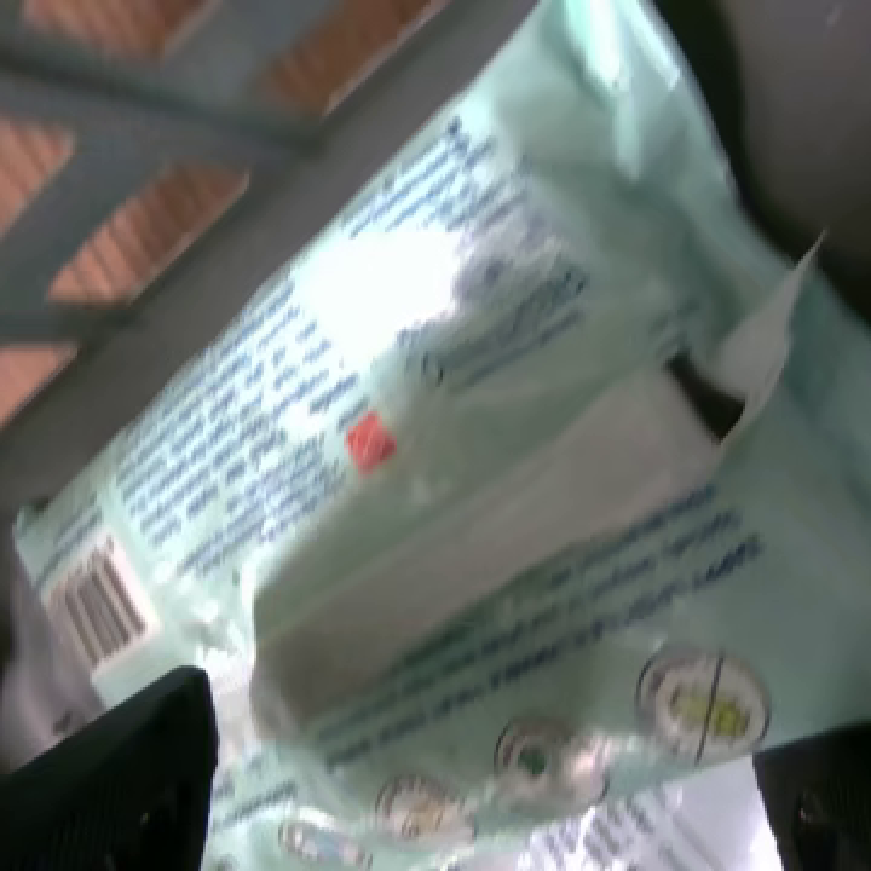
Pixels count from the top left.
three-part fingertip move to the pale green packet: 33 mm to the right, 24 mm up, 9 mm back
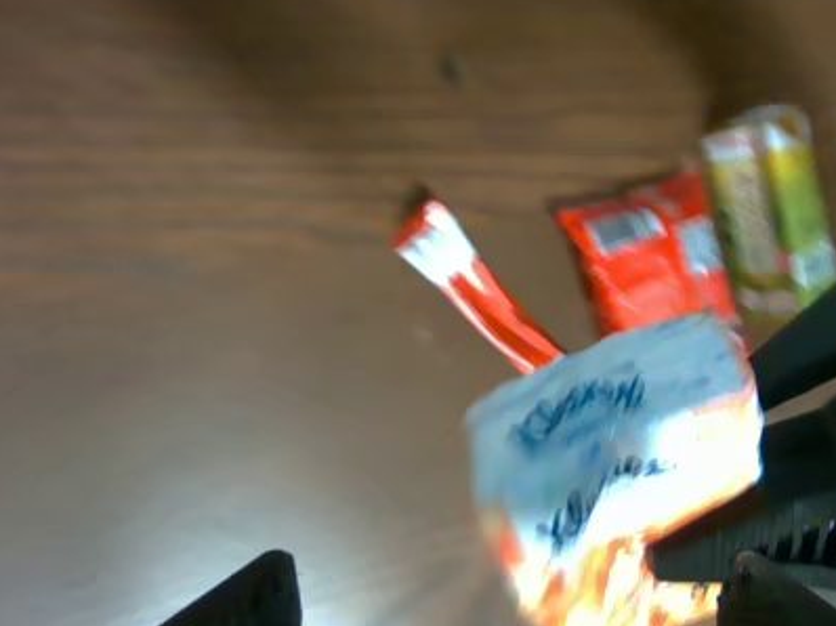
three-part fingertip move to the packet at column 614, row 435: 17 mm to the right, 15 mm up, 17 mm forward
